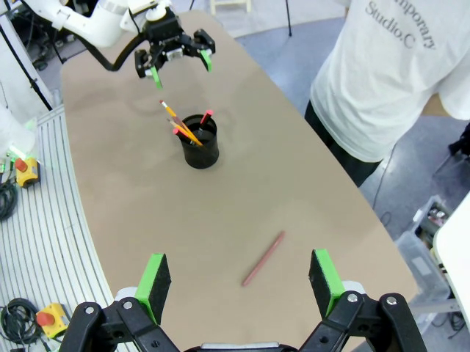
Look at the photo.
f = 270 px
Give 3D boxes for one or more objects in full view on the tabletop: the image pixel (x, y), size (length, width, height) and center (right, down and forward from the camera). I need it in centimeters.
- black pencil cup: [205, 155], [8.9, 7.5, 9.2], [-7.6, -7.2, 58.6] cm

